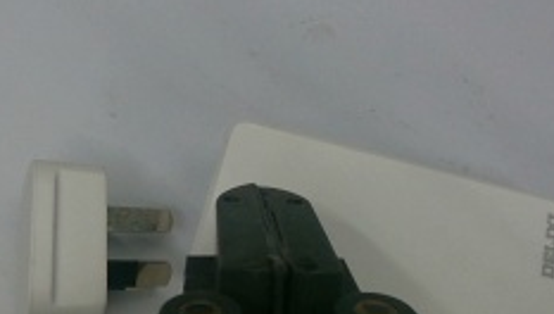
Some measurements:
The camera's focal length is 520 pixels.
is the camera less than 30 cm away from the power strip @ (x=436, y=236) Yes
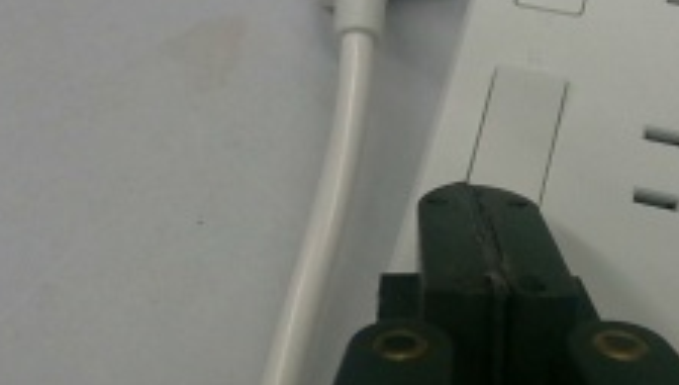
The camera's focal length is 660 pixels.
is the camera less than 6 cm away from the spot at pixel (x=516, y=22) No
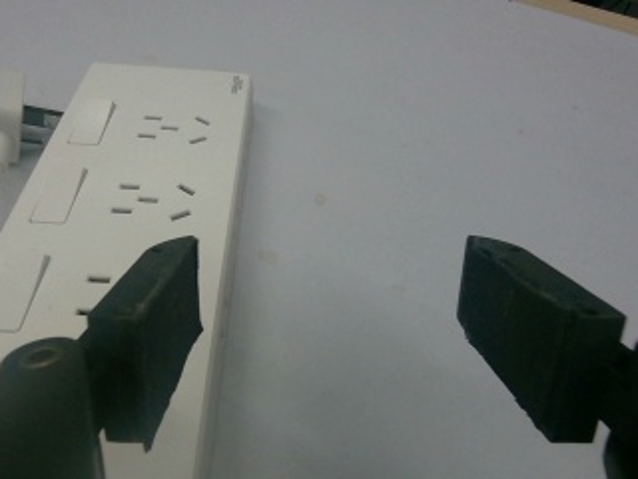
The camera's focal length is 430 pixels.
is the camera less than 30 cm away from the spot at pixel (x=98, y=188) Yes
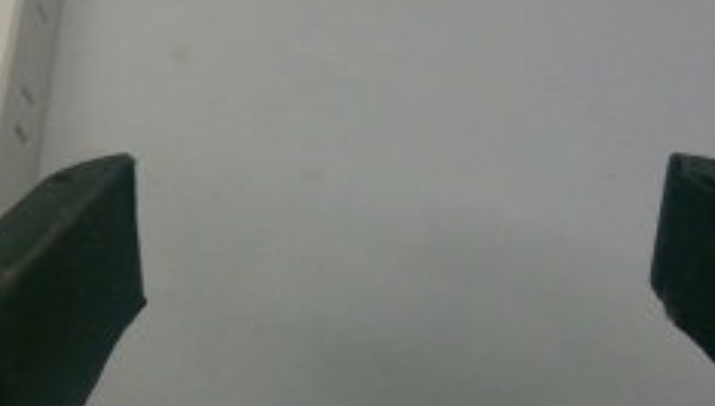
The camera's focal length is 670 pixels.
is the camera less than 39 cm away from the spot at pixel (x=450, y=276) Yes
